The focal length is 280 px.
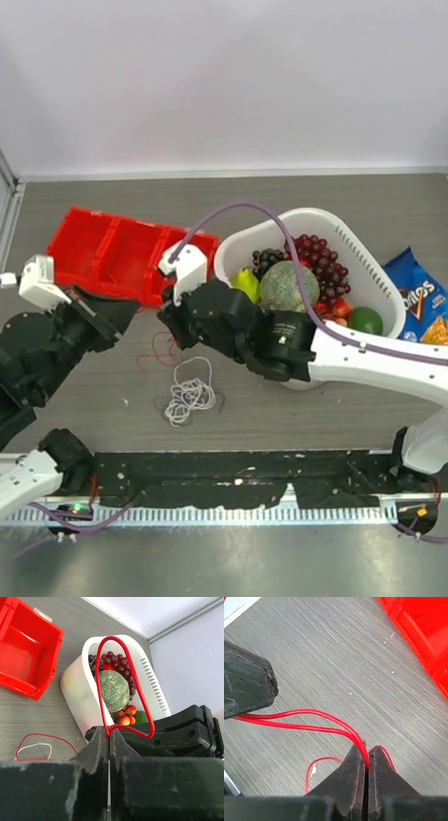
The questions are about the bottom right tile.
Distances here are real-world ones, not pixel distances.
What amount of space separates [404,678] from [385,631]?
92 millimetres

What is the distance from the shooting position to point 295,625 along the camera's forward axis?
0.501 m

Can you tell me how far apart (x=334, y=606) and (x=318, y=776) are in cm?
28.9

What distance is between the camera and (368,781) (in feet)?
0.314

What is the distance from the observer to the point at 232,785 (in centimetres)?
42.8

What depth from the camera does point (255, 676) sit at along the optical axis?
94mm

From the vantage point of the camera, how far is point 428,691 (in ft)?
1.306

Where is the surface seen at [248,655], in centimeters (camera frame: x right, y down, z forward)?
(-3.0, -1.8, 10.3)

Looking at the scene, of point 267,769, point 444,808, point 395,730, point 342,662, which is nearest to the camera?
point 444,808

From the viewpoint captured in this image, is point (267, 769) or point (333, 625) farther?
point (333, 625)

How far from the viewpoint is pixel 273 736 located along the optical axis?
438mm

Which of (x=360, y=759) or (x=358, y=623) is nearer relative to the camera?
(x=360, y=759)

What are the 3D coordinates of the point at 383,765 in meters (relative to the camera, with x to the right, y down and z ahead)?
(0.019, 0.023, 0.111)

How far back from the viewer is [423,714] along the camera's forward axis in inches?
15.33

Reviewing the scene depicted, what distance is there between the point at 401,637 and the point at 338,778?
15.16 inches

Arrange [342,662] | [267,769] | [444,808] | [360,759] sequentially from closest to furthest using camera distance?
[444,808] < [360,759] < [267,769] < [342,662]

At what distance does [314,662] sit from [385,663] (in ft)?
0.379

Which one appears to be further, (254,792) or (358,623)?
(358,623)

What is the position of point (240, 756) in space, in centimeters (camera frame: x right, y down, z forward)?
(-14.3, 7.2, 44.1)

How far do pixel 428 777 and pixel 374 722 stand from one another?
0.358 feet

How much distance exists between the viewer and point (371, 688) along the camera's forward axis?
42.3 cm

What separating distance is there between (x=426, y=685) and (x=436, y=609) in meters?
0.134

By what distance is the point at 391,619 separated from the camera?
1.388ft
